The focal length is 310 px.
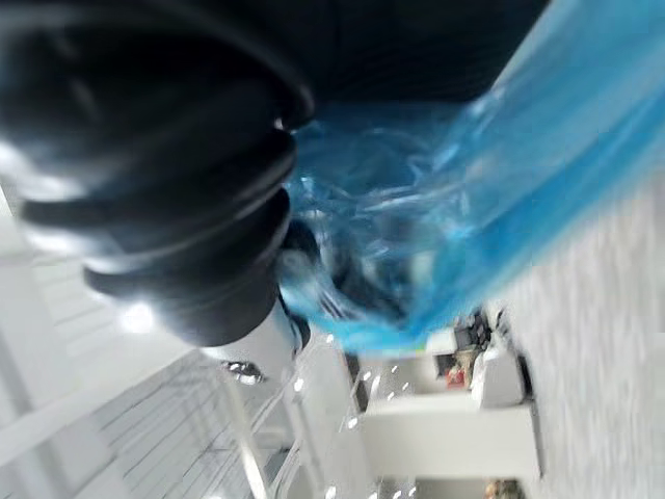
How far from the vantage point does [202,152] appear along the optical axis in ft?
0.472

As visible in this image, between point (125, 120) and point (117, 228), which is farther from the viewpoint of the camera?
point (117, 228)

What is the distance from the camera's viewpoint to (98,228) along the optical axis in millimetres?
158

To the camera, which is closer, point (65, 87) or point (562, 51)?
point (65, 87)

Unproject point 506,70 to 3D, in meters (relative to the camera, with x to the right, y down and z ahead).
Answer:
(0.105, -0.109, 0.179)

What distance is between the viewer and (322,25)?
0.461ft

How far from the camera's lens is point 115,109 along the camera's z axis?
0.121m

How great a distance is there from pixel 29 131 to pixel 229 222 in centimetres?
8.5

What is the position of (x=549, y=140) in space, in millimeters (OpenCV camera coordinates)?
(144, -76, 199)

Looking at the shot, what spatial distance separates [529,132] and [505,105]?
0.081 ft

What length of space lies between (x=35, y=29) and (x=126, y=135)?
0.041 metres

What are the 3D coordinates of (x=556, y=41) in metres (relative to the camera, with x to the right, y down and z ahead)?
(0.124, -0.117, 0.166)

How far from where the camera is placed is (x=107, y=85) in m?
0.115

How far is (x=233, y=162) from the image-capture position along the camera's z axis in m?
0.155

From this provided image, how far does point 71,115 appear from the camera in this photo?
11.8 cm

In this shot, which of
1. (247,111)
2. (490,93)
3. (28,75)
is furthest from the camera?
(490,93)

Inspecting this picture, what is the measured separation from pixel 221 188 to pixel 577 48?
20.4 centimetres

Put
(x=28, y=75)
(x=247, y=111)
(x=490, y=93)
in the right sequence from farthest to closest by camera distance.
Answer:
(x=490, y=93) → (x=247, y=111) → (x=28, y=75)

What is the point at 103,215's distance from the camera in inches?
6.09

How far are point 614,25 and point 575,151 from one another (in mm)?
67

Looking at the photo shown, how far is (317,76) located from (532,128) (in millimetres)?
138

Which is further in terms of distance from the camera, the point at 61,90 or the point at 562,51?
the point at 562,51

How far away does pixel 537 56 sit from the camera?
0.171 metres
